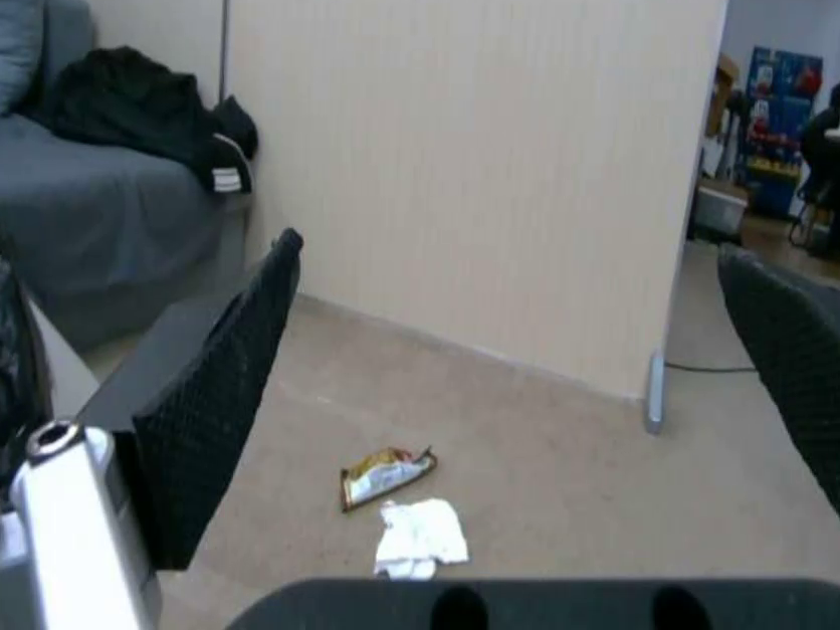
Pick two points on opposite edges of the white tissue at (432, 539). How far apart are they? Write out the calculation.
Physical size: about 12.6 cm
Edge pixels: (381, 539), (464, 539)
Size in pixels = 464 - 381 = 83 px
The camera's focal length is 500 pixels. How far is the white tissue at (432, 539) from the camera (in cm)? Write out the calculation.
Depth = focal length * physical size / size in pixels = 500 * 12.6 / 83 = 75.9 cm
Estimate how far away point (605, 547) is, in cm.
81.3
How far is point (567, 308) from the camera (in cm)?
131.2
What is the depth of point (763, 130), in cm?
608.7
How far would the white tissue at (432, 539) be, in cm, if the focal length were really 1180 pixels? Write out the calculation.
Depth = focal length * physical size / size in pixels = 1180 * 12.6 / 83 = 179.1 cm
